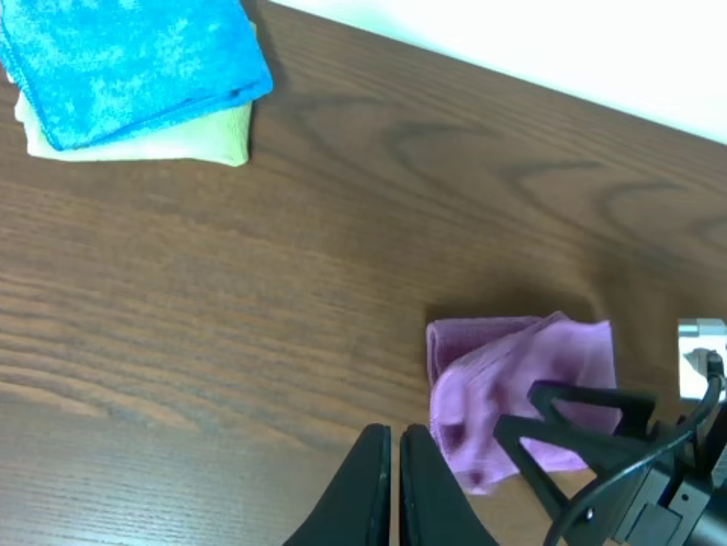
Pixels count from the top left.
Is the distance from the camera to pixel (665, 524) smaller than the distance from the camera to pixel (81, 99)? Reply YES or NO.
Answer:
YES
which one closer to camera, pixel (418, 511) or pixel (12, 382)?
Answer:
pixel (418, 511)
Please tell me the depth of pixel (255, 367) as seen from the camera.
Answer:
~355 millimetres
